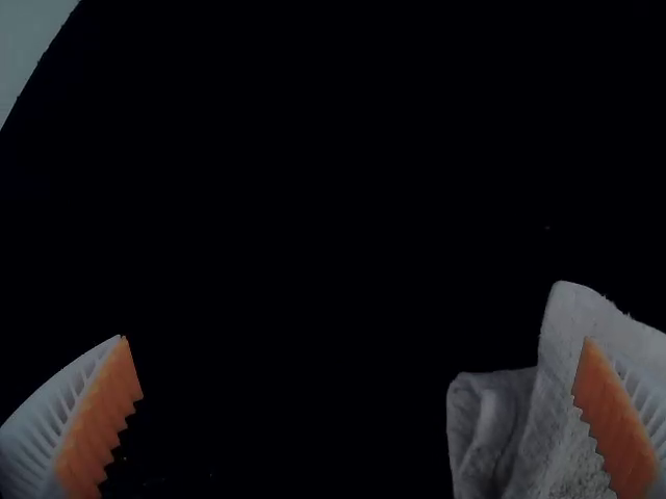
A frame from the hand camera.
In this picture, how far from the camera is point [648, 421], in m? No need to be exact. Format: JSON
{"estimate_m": 0.09}
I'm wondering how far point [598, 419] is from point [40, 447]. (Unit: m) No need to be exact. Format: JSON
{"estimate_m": 0.11}
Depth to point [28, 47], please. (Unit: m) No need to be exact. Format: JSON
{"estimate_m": 0.34}
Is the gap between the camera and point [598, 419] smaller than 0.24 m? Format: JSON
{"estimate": true}
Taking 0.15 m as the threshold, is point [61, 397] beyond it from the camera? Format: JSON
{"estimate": false}
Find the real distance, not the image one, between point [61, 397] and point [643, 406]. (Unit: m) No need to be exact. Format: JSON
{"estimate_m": 0.11}
